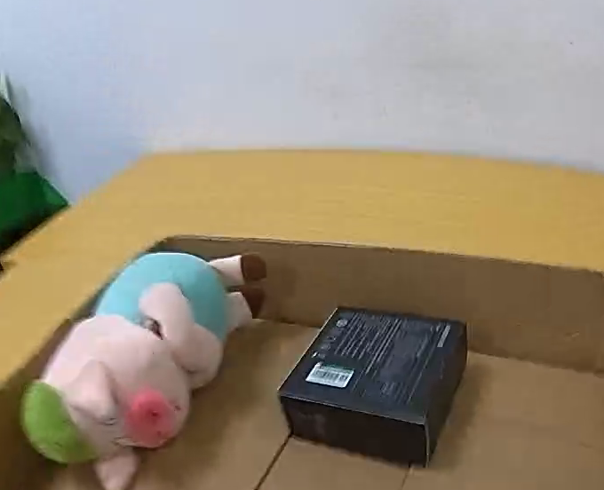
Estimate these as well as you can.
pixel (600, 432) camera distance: 314 millimeters.
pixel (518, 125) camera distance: 744 millimeters.
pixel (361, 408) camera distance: 311 millimeters.
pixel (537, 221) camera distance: 596 millimeters.
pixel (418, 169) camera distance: 766 millimeters.
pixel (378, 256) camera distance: 410 millimeters.
